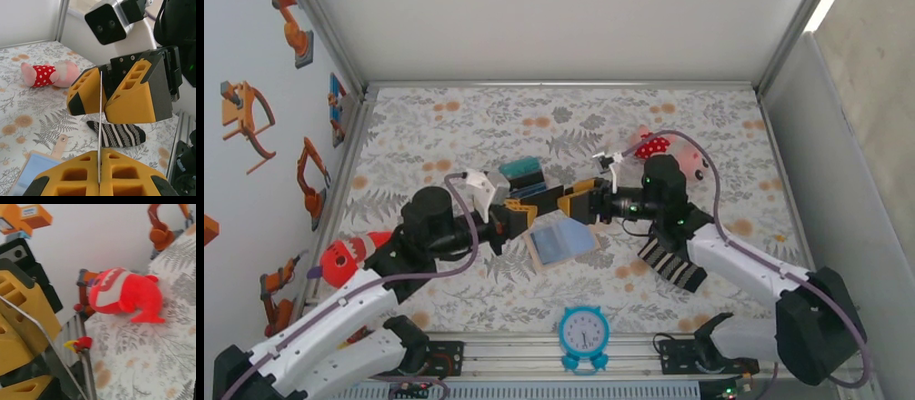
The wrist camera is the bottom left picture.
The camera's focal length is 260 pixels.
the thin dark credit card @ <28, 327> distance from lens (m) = 0.128
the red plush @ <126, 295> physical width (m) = 0.088
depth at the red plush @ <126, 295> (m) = 0.525
